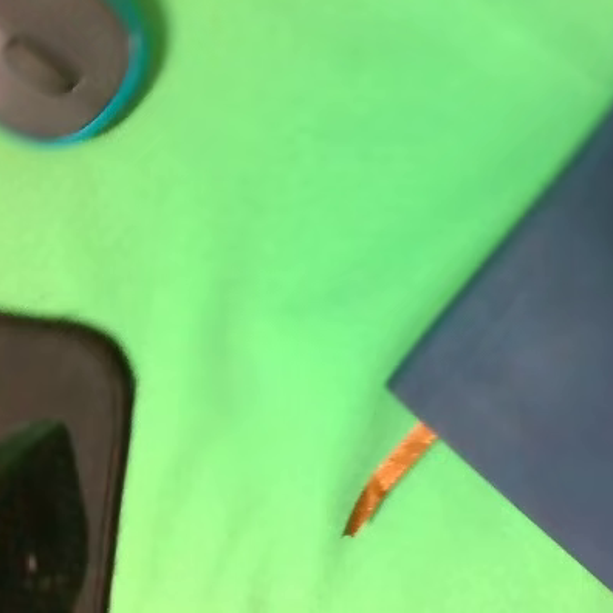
Which half, bottom or top, does the mouse occupy after the frame is given a three-quarter turn anticlockwise? Answer in JSON.
=> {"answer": "top"}
If the arm jogs its gripper a bit to the left in the camera image, does that move it away from or toward the mouse? Answer in JSON.
=> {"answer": "toward"}
